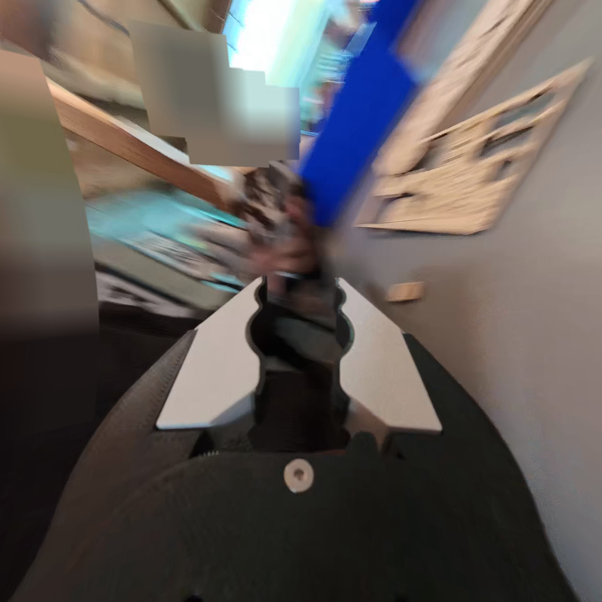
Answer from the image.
Work out how far point (290, 291) is from the blue bin at (355, 130). 301 mm.
Tell me how far it is between point (585, 488) and point (119, 107). 5283 mm.
which is nearer, the blurred dark-and-pale mass at (273, 208) or point (119, 107) The blurred dark-and-pale mass at (273, 208).
What is the depth value of the blue bin at (355, 130)? 415 mm.
I want to know how far point (391, 389) is from the camera. 72 mm.
